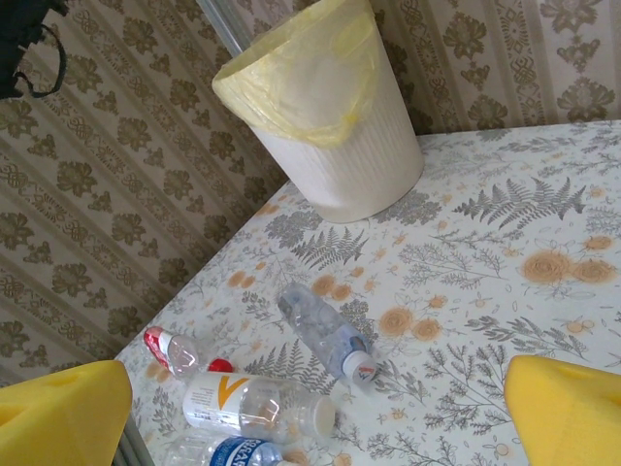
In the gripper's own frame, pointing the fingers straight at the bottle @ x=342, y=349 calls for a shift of 3.2cm right and 21.6cm down.
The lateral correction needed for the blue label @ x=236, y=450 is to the left.
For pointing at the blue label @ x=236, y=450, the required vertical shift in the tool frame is down.
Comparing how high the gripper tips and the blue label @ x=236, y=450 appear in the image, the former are higher.
